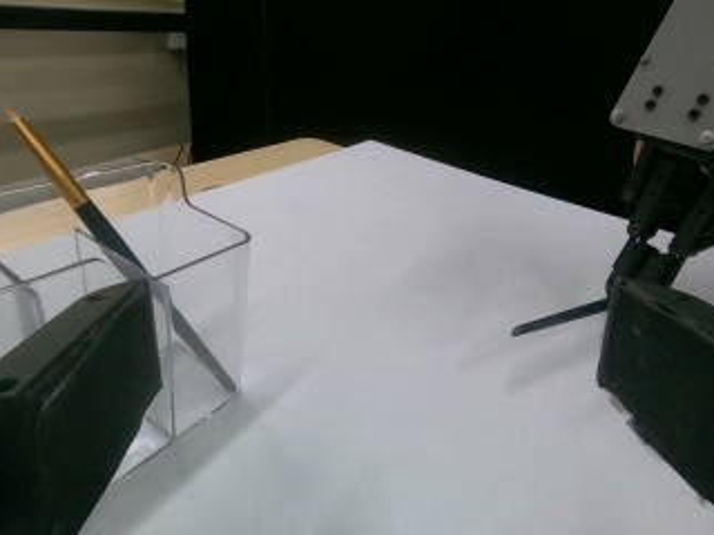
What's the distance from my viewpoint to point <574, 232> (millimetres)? 481 millimetres.
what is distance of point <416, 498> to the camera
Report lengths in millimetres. 201 millimetres.
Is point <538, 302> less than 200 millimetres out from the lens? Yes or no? No.
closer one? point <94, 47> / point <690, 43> Point <690, 43>.
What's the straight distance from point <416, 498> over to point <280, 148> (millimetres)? 528 millimetres.
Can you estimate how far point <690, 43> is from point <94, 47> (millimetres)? 1624 millimetres.
